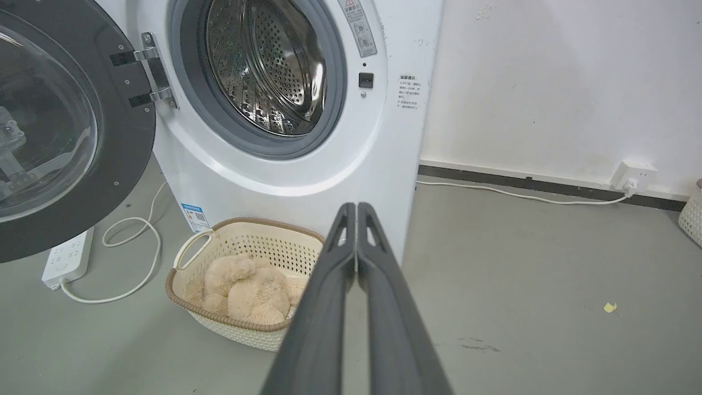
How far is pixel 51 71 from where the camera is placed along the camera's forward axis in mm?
366

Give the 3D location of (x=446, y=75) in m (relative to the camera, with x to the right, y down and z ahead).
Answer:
(0.310, -0.373, 0.847)

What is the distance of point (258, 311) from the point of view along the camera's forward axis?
0.52 m

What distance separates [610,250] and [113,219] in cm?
156.9

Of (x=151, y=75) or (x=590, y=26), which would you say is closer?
(x=151, y=75)

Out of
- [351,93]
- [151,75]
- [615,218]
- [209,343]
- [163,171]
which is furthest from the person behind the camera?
[615,218]

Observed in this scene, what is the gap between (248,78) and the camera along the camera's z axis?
566 millimetres

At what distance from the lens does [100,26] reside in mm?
411

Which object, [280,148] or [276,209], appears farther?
[276,209]

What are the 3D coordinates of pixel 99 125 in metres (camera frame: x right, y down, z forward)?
(-0.430, -0.118, 0.453)

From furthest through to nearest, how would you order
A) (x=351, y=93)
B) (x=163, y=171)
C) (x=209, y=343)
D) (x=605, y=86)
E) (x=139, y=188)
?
(x=139, y=188)
(x=605, y=86)
(x=163, y=171)
(x=209, y=343)
(x=351, y=93)

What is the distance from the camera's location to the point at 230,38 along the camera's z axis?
526mm

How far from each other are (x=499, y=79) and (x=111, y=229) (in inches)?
52.10

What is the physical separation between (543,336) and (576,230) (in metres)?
0.42

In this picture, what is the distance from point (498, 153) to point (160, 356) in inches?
43.72

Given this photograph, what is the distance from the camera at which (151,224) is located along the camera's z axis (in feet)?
2.88

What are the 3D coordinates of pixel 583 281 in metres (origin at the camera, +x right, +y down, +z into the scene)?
(0.604, 0.225, 0.671)

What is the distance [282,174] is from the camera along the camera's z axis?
1.886 feet

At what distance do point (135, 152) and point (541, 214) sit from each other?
1.13m

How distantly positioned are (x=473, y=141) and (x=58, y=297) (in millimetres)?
1301

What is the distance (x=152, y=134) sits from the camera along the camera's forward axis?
0.53 metres

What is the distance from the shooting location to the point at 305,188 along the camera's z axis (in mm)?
569

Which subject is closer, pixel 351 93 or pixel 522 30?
pixel 351 93
